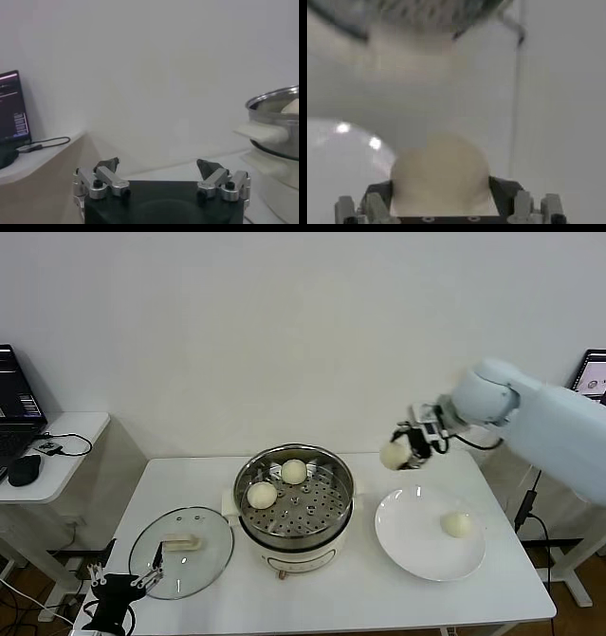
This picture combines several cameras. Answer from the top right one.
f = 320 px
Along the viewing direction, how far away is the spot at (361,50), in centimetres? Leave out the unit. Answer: 33.7
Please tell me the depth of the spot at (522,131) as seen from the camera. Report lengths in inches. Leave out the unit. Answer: 24.1
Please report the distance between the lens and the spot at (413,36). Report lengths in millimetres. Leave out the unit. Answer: 305
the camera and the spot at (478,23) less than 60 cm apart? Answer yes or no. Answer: yes
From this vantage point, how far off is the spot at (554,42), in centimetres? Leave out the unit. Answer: 57.4
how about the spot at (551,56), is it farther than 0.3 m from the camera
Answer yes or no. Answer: yes
